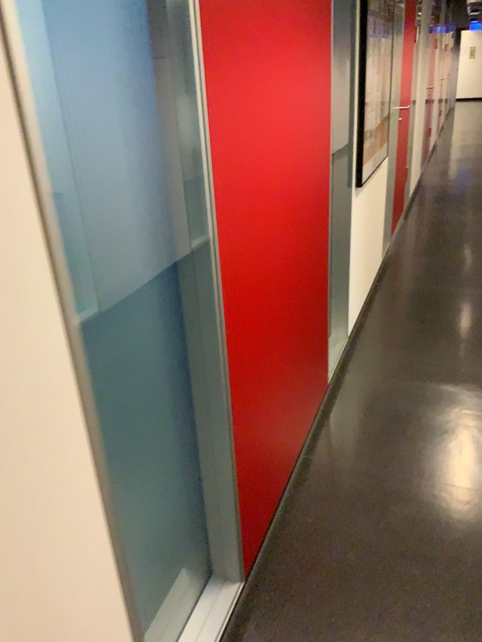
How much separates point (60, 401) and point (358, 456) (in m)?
1.60

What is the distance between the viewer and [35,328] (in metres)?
0.63

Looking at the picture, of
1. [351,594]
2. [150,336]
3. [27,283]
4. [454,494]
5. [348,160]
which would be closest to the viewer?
[27,283]

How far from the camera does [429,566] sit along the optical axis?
5.22ft

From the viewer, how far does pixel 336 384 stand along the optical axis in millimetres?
2541

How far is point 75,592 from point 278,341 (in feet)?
3.24

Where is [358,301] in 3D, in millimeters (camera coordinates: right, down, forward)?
(698, -76, 3143)

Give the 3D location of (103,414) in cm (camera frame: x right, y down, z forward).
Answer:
(-23, 17, 92)

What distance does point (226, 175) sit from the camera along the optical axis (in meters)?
1.12

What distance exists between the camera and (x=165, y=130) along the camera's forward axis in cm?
104

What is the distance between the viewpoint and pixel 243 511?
1455 millimetres

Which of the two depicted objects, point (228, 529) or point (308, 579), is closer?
point (228, 529)

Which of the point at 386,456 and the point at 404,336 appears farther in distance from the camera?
the point at 404,336

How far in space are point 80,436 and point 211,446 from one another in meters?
0.61

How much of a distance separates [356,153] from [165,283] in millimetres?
1717

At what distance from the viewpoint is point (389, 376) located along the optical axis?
2584 mm

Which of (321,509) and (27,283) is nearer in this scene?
(27,283)

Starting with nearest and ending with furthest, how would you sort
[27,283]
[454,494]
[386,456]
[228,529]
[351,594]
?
[27,283]
[228,529]
[351,594]
[454,494]
[386,456]

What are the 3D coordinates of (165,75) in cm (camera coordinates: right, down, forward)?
(-14, -44, 98)

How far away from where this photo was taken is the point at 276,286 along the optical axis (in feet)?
5.09

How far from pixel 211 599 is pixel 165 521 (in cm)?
35

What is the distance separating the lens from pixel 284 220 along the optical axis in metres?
1.57

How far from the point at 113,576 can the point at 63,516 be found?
21 centimetres
